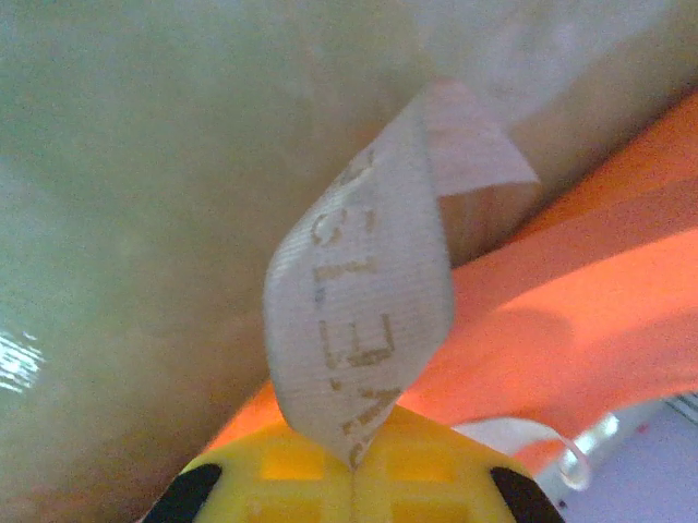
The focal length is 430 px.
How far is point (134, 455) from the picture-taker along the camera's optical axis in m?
0.114

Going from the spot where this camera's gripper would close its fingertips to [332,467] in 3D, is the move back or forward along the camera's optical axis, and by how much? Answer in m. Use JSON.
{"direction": "back", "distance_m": 0.031}

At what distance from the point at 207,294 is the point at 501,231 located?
9.9cm

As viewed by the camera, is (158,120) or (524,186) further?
(524,186)

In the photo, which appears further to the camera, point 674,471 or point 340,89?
point 674,471

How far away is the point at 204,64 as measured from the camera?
2.85 inches

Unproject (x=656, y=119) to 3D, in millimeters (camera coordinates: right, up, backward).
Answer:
(116, 54, -160)

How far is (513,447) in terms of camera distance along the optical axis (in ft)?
0.601

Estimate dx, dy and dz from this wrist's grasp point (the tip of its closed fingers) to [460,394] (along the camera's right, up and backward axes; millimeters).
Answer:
(36, -14, -45)

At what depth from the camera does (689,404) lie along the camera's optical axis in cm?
62.7

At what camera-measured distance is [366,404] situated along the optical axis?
6.5cm

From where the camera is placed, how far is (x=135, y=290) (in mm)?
88

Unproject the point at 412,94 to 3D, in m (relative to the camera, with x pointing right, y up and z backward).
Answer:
(0.015, 0.038, -0.097)

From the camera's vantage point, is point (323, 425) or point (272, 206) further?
point (272, 206)

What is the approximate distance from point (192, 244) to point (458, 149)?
67mm

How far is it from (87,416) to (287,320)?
0.222 ft

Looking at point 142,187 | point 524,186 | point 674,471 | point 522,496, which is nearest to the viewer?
point 522,496

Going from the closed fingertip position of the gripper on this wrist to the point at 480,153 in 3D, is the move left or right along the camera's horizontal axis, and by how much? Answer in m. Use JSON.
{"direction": "right", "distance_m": 0.033}

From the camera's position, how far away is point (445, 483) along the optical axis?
6.1 centimetres

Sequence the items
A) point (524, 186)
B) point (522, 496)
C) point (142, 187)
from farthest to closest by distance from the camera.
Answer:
1. point (524, 186)
2. point (142, 187)
3. point (522, 496)

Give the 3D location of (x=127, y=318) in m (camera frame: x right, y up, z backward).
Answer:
(-0.047, -0.012, -0.091)

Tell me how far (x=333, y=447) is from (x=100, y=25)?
0.072 m

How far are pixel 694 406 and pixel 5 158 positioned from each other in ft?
2.697

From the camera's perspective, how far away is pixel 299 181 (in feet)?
0.310

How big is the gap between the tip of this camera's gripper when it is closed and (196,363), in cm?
4.1

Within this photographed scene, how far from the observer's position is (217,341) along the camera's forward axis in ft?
0.352

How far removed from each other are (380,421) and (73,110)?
68 millimetres
